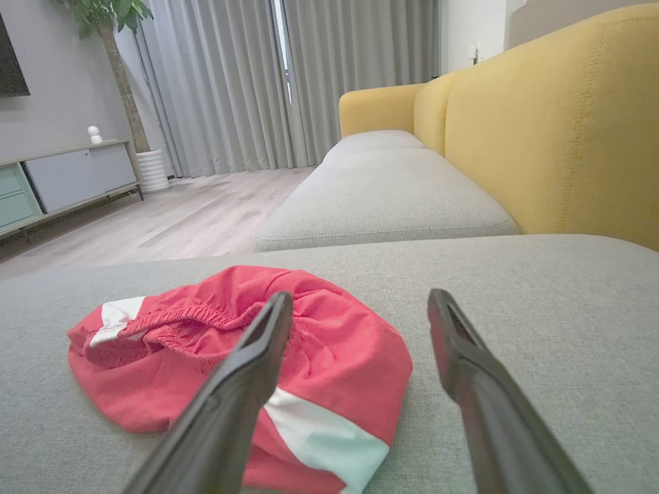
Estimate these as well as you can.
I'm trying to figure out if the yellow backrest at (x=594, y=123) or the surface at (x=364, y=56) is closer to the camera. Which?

The yellow backrest at (x=594, y=123).

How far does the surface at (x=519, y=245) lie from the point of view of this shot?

Approximately 44 centimeters.

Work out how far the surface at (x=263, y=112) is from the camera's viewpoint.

Approximately 369 centimeters.

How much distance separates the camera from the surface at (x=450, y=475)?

Approximately 17 centimeters.

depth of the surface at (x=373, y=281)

Approximately 36 centimeters.

